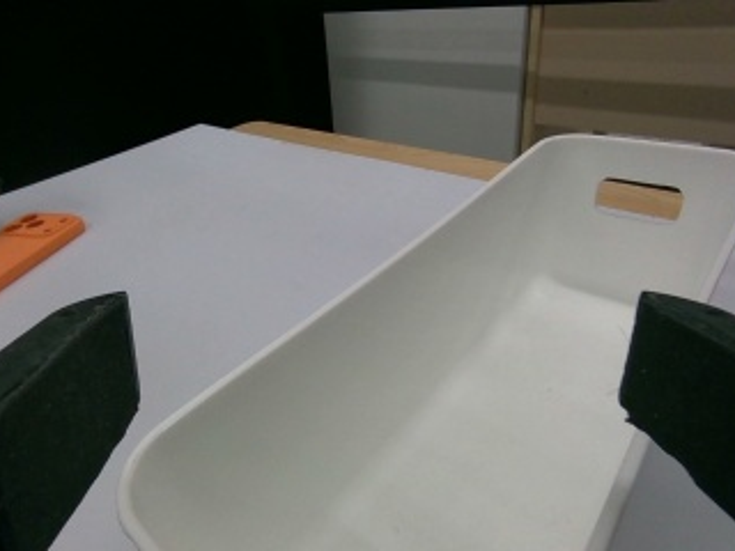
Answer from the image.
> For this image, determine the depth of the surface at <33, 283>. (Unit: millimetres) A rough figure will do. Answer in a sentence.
The camera is 379 mm from the surface at <33, 283>.
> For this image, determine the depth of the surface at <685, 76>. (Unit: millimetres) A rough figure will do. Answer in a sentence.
The camera is 1208 mm from the surface at <685, 76>.
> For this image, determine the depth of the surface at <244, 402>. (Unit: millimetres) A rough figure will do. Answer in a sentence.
The camera is 145 mm from the surface at <244, 402>.
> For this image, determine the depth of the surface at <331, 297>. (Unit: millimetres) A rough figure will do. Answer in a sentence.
The camera is 334 mm from the surface at <331, 297>.
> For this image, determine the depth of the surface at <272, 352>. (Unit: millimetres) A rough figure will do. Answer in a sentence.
The camera is 148 mm from the surface at <272, 352>.
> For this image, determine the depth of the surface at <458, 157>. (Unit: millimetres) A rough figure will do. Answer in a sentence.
The camera is 579 mm from the surface at <458, 157>.
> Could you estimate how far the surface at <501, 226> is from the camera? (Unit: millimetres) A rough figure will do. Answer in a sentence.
It's 258 mm away.
